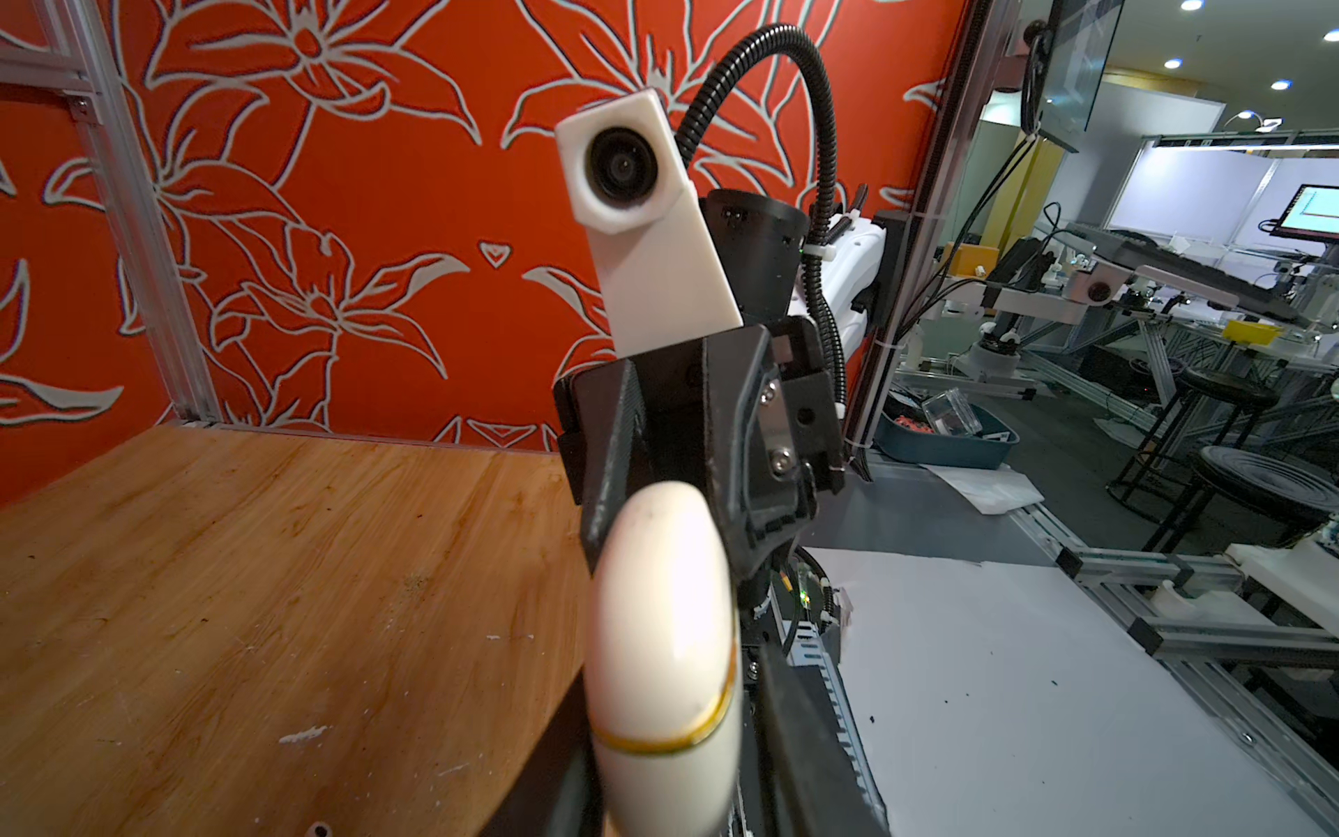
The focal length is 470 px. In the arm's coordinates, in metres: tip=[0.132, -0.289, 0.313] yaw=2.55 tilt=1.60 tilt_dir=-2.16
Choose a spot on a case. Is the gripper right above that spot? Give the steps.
Case: at (662, 617)
Going straight down, the gripper lands at: (678, 670)
Error right in the image ≈ -0.004 m
Error up in the image ≈ -0.011 m (measured in the arm's xy plane; from this camera angle, the point appears above the landing spot)
Image right, in the arm's axes = (cos(yaw), sin(yaw)) = (cos(2.55), sin(2.55)) = (-0.830, 0.558)
Image up, in the arm's axes = (-sin(yaw), cos(yaw)) = (-0.558, -0.830)
Move = error right × image right + error up × image up = -0.004 × (-0.830, 0.558) + (-0.011) × (-0.558, -0.830) = (0.009, 0.007) m
New position = tip + move = (0.132, -0.289) + (0.009, 0.007) = (0.141, -0.282) m
Distance to move = √(0.009² + 0.007²) = 0.011 m
Lined up (within 0.02 m)? 0.011 < 0.02, so yes
